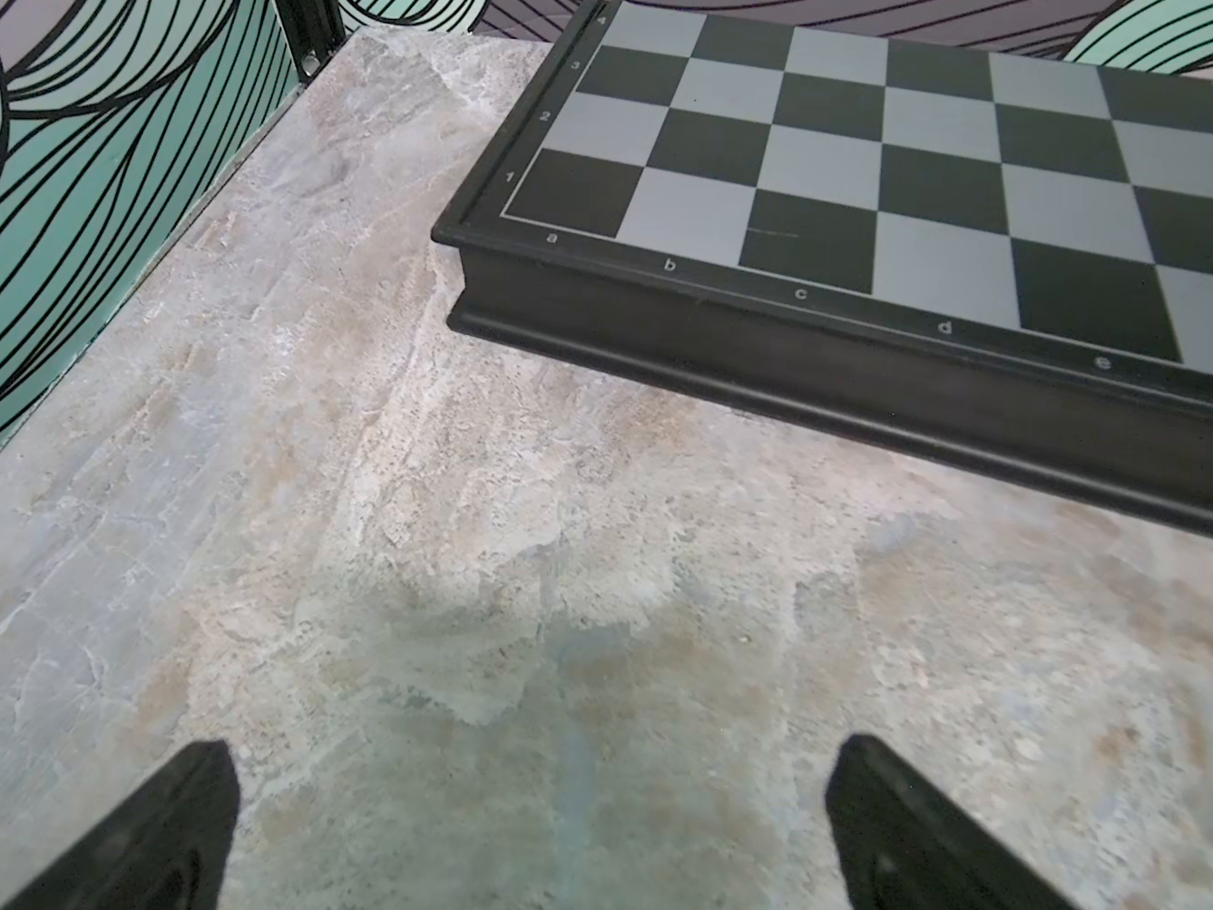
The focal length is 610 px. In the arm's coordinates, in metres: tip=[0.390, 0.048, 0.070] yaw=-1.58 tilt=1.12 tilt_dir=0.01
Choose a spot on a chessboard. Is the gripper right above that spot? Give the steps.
Chessboard: at (1068, 277)
Spot straight below the gripper: (543, 818)
Gap right in the image ≈ 0.163 m
Gap up in the image ≈ 0.126 m
Image right, in the arm's axes = (cos(yaw), sin(yaw)) = (cos(-1.58), sin(-1.58)) = (-0.009, -1.000)
Image up, in the arm's axes = (-sin(yaw), cos(yaw)) = (1.000, -0.009)
Move = gap right × image right + gap up × image up = 0.163 × (-0.009, -1.000) + 0.126 × (1.000, -0.009) = (0.125, -0.164) m
New position = tip + move = (0.390, 0.048) + (0.125, -0.164) = (0.515, -0.116) m
Length of the move = √(0.125² + (-0.164)²) = 0.206 m
Lined up (within 0.02 m)? 0.206 ≥ 0.02, so no
